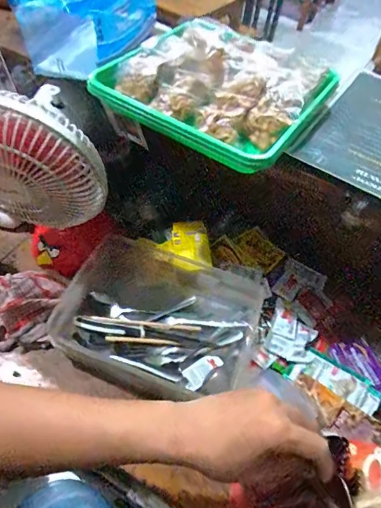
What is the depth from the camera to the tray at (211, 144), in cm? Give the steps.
Edges: (87, 82), (321, 109)
Real size parallel to the image plane ≈ 28.5 cm
Size in pixels = sqrt((321 - 87)^2 + (109 - 82)^2) = 236 px
Focal length ≈ 380 px
Depth = focal length * real size / size in pixels = 380 * 28.5 / 236 = 45.9 cm
